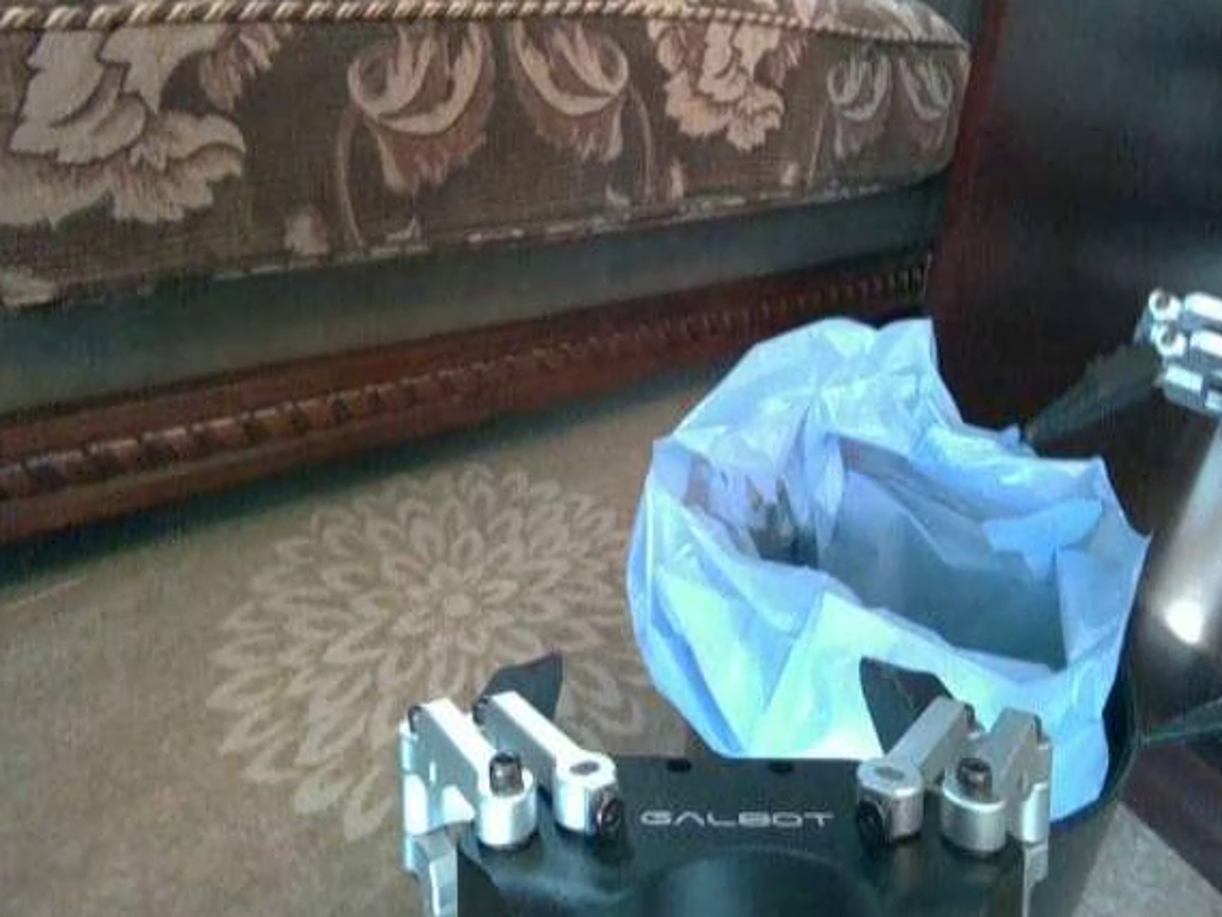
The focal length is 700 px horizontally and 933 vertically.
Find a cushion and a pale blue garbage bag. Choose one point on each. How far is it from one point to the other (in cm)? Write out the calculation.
Cushion: at (220, 102), depth ≈ 55.6 cm
Pale blue garbage bag: at (830, 520), depth ≈ 45.3 cm
Gap across the image ≈ 52.6 cm
Depth gap = 55.6 - 45.3 = 10.3 cm
Distance = √(gap across the image² + depth gap²) = √(52.6² + 10.3²) = 53.6 cm
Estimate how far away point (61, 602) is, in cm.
67.1
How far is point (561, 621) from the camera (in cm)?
73.5
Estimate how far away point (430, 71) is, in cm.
64.5
